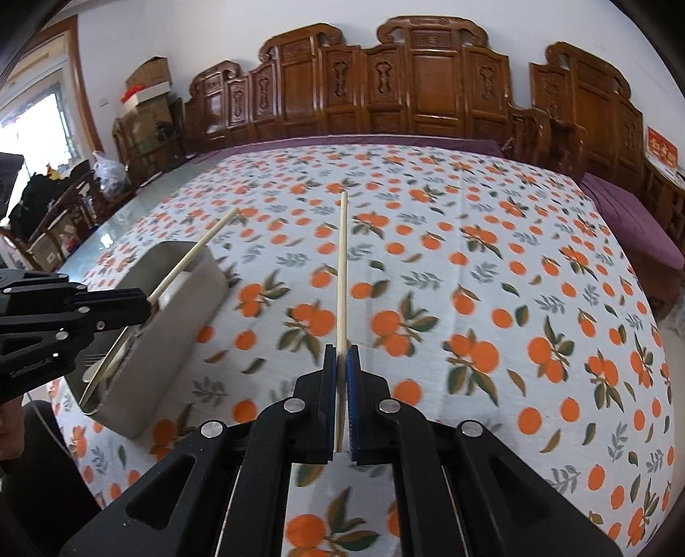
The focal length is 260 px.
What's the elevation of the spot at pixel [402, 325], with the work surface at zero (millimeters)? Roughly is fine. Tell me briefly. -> Its height is 0mm.
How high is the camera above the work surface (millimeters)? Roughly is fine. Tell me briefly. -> It's 176mm up.
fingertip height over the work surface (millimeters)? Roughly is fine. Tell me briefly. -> The tips are 59mm up.
